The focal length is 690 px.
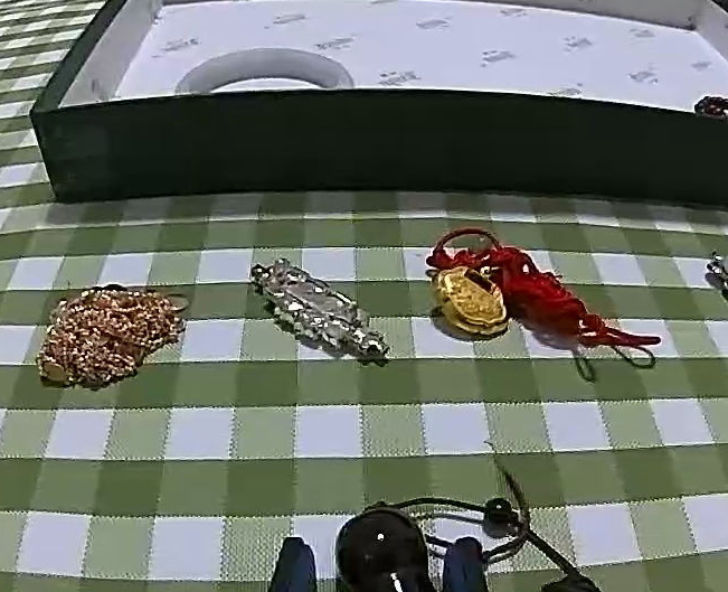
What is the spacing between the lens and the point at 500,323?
0.571 feet

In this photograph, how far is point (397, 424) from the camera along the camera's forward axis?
153 mm

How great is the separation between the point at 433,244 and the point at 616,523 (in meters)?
0.098

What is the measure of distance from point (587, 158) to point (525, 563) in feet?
0.452

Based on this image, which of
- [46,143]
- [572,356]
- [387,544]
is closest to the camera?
[387,544]

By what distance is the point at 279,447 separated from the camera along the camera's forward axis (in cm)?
14.7

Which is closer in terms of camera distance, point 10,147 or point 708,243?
point 708,243

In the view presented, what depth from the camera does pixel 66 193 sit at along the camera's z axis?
0.210 m

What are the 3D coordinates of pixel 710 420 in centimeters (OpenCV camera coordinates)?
(8.8, 2.9, 15.7)

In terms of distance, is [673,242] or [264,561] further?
[673,242]

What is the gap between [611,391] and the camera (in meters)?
0.163

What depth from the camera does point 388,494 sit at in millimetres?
139

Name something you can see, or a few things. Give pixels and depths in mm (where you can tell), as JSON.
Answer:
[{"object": "pale bangle", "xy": [266, 69]}, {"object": "gold chain", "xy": [107, 336]}, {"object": "dark green tray", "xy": [448, 168], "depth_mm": 217}, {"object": "crystal brooch", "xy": [320, 310], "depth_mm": 173}]

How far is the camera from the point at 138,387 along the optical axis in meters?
0.158

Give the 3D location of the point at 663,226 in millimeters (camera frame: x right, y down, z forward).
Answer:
(100, -26, 217)

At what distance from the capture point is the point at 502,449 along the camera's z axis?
14.9cm

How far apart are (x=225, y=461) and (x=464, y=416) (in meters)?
0.055

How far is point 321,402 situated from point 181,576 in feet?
0.171
